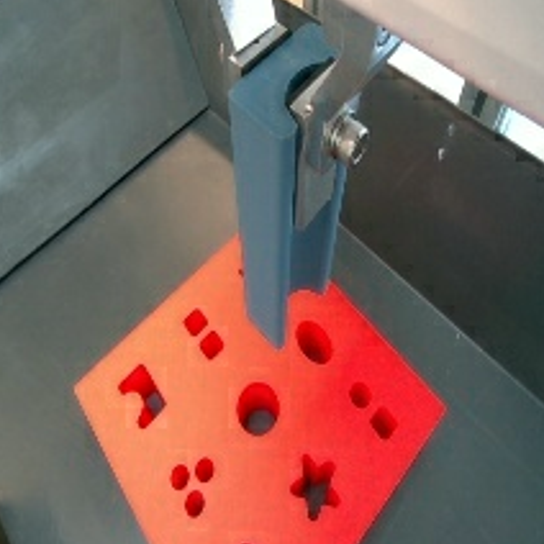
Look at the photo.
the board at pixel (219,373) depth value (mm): 354
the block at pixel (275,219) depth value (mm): 136
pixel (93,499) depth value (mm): 356
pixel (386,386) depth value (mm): 346
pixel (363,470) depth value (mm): 316
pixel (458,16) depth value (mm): 65
